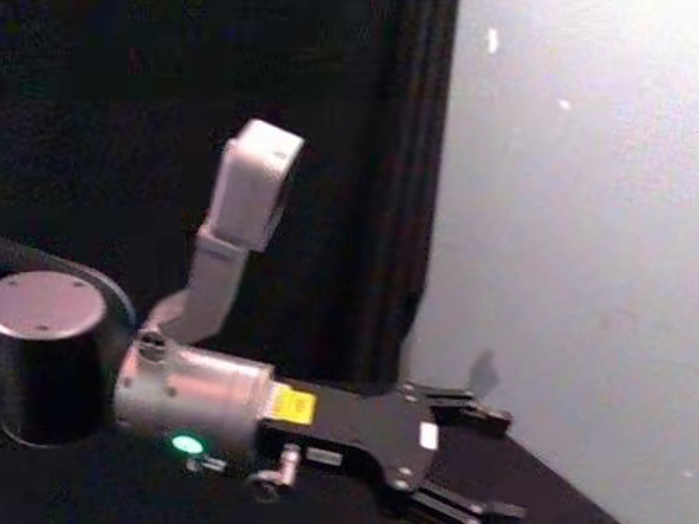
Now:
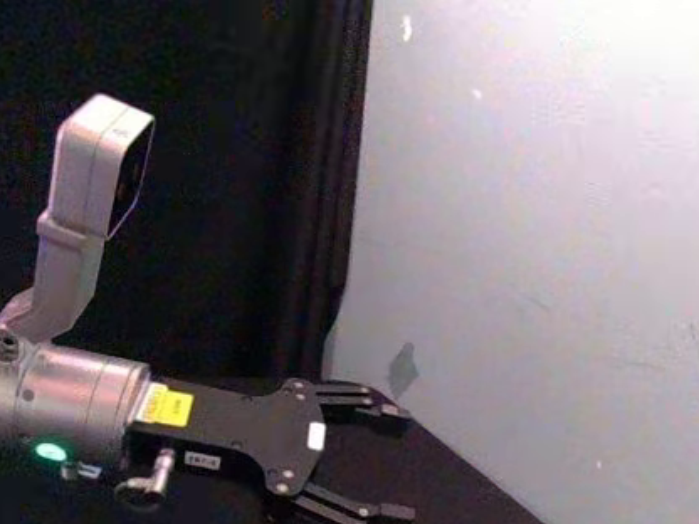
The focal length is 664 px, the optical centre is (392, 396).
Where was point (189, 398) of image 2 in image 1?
[311, 398]
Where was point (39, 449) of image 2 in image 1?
[176, 441]
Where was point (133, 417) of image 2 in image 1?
[262, 414]
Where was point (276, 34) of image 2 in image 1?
[364, 48]
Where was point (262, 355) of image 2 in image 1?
[341, 358]
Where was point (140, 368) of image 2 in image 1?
[268, 369]
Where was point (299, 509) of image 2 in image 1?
[416, 504]
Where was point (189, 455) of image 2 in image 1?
[311, 451]
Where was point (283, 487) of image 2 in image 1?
[401, 483]
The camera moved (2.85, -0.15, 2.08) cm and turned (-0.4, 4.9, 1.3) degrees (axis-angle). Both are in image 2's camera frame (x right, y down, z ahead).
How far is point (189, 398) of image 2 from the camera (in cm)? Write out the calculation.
In image 1: (311, 398)
Lens distortion: small
With the camera's turn undone = (311, 398) rotated by (0.4, -4.9, -1.3) degrees = (253, 396)
Shift in x = 253 − 189 = 64 px
Pixels from centre = 253 − 392 = -139 px
Depth = (focal length × move right − pixels from centre × move ahead) ÷ shift = (664 × 2.85 − (-139) × 2.08) ÷ 64 = (1892.4 − (-289.12)) ÷ 64 = 2181.52 ÷ 64 = 34.1 cm
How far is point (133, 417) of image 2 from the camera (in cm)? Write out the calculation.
In image 1: (262, 414)
Lens distortion: small
With the camera's turn undone = (262, 414) rotated by (0.4, -4.9, -1.3) degrees = (202, 413)
Shift in x = 202 − 133 = 69 px
Pixels from centre = 202 − 392 = -190 px
Depth = (focal length × move right − pixels from centre × move ahead) ÷ shift = (664 × 2.85 − (-190) × 2.08) ÷ 69 = (1892.4 − (-395.2)) ÷ 69 = 2287.6 ÷ 69 = 33.2 cm
